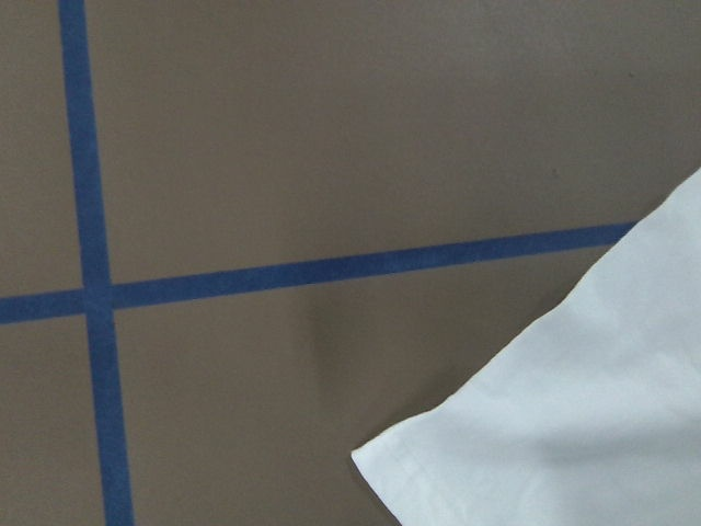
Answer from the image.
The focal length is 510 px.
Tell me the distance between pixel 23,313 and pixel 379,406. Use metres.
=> 0.143 m
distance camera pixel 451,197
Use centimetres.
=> 23.0 cm
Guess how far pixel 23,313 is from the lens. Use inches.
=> 7.5 in
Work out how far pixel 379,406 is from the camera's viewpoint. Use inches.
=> 8.5 in
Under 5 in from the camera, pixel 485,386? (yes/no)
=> No
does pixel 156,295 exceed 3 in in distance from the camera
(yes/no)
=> Yes
